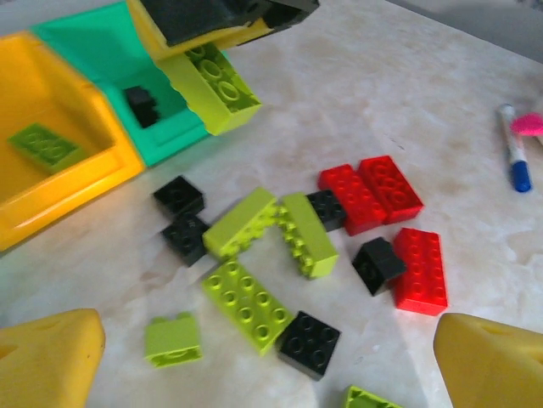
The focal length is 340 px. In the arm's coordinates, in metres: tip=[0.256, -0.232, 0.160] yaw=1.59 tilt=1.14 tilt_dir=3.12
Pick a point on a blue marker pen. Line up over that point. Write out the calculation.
Blue marker pen: at (513, 162)
Where the gripper would land: below the picture
Gap right in the picture ~ 0.268 m
Gap up in the picture ~ 0.222 m
Picture right, in the arm's axes = (cos(yaw), sin(yaw)) = (cos(1.59), sin(1.59)) = (-0.019, 1.000)
Picture up, in the arm's axes = (-sin(yaw), cos(yaw)) = (-1.000, -0.019)
Move = gap right * picture right + gap up * picture up = 0.268 * (-0.019, 1.000) + 0.222 * (-1.000, -0.019) = (-0.227, 0.264) m
Goal = tip + move = (0.256, -0.232) + (-0.227, 0.264) = (0.029, 0.032) m
Length of the move = sqrt((-0.227)**2 + 0.264**2) = 0.348 m
Lined up to begin with (within 0.02 m)? 0.348 >= 0.02, so no
